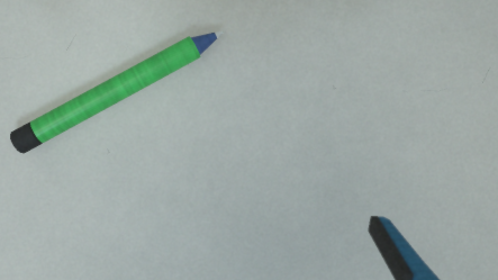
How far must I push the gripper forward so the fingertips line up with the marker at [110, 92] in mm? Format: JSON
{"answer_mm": 96}
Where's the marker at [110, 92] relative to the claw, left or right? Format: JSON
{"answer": "left"}
